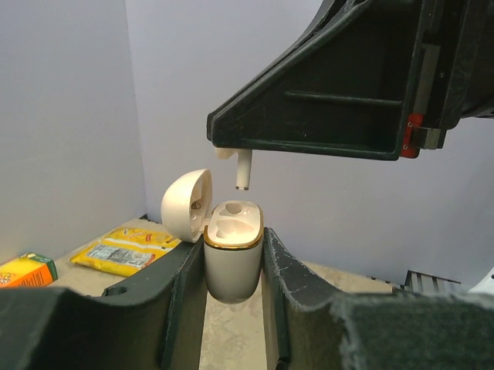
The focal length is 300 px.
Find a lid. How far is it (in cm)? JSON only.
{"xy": [186, 203], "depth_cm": 10.5}
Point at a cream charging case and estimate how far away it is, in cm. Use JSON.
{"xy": [232, 229], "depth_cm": 11.9}
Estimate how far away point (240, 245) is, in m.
0.11
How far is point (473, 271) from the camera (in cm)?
60.5
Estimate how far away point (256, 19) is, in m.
0.62
